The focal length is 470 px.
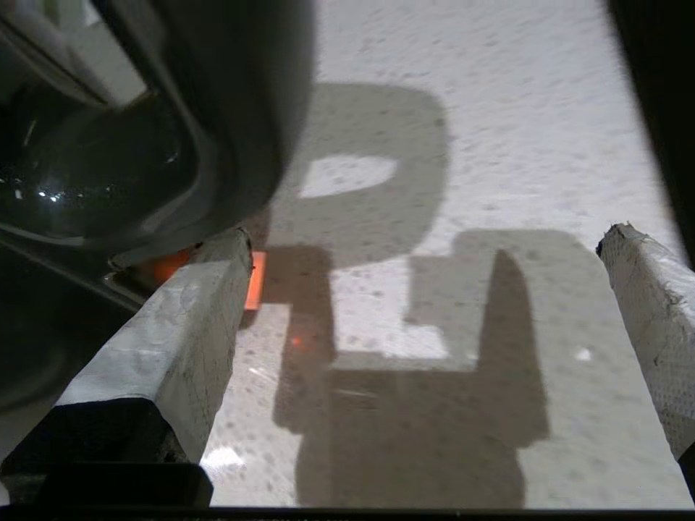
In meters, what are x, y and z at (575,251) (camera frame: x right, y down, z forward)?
(0.088, -0.004, 0.173)

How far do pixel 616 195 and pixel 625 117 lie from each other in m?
0.039

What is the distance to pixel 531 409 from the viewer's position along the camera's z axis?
15.6 cm

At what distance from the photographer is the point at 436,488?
15.1cm

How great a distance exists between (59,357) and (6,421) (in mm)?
28

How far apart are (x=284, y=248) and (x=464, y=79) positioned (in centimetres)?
11.1

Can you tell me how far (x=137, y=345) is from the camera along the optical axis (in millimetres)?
86

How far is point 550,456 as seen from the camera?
150 mm

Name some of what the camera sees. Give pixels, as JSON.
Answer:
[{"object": "kettle", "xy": [68, 166]}]

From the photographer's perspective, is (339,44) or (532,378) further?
(339,44)

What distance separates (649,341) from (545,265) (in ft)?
0.269

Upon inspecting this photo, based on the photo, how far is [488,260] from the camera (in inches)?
6.98

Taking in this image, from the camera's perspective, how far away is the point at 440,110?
0.672 ft

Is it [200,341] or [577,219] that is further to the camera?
[577,219]

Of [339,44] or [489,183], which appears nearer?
[489,183]

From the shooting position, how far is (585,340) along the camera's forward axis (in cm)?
16.2

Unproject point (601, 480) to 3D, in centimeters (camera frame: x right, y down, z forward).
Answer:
(8.3, 7.2, 14.5)

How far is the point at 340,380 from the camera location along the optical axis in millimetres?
168
